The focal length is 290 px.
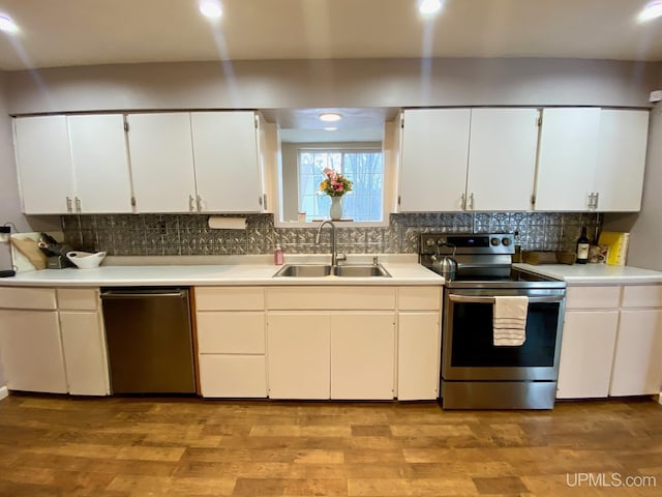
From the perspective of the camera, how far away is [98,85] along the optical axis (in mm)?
2131

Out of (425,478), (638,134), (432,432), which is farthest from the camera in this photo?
(638,134)

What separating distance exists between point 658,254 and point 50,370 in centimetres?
451

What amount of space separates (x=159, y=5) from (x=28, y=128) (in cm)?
155

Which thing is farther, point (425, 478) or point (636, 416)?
point (636, 416)

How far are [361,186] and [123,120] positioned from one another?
355 centimetres

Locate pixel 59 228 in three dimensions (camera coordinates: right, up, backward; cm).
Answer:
(-238, 18, -256)

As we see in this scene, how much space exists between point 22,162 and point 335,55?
2475mm

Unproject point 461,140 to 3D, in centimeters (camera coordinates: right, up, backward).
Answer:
(96, 79, -215)

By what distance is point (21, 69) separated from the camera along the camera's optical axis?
2148mm

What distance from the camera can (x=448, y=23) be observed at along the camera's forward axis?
1703 mm

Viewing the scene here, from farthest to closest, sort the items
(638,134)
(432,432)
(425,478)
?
(638,134), (432,432), (425,478)

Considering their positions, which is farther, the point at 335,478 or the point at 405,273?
the point at 405,273

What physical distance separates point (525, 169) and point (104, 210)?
3202 millimetres

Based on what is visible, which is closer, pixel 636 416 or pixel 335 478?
pixel 335 478

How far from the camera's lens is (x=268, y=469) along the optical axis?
1557 mm

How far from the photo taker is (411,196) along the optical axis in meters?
2.23

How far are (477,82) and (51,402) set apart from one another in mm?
3841

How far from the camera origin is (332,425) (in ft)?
6.15

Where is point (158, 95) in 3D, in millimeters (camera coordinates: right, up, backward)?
(-1255, 1112, -2129)

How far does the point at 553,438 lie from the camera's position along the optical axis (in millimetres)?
1771

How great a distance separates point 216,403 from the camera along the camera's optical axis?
6.85 feet

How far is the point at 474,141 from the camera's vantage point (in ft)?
7.04
